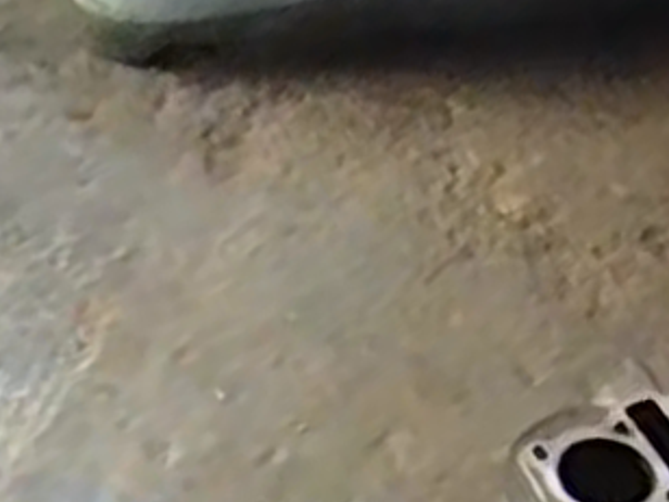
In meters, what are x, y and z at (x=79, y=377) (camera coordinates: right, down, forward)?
(-0.169, 0.084, 1.025)

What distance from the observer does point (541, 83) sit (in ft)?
3.958

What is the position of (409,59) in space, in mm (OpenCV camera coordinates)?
(61, -156, 1243)

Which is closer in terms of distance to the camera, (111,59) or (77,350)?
(77,350)

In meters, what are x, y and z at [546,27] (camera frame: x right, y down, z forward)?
(0.167, -0.177, 1.194)

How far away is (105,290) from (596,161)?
1.226 feet

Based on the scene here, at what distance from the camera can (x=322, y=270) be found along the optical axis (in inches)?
42.21

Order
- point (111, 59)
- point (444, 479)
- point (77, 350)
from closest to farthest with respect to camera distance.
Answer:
point (444, 479), point (77, 350), point (111, 59)

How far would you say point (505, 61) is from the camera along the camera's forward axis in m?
1.219

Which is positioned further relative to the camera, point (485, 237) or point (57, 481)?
point (485, 237)

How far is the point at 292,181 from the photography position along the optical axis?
1.154 metres

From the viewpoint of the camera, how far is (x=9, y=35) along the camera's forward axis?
1.299m

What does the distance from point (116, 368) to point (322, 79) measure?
1.130 feet

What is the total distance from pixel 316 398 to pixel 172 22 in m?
0.400

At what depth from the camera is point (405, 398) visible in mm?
974

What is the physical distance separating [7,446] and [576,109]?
499 mm

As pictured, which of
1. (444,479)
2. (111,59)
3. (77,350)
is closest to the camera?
(444,479)

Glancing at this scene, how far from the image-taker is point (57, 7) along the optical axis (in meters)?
1.317

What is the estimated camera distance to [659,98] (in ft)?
3.886

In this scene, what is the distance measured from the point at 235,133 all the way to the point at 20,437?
1.089 ft

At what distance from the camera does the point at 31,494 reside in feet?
3.129

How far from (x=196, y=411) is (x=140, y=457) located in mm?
45
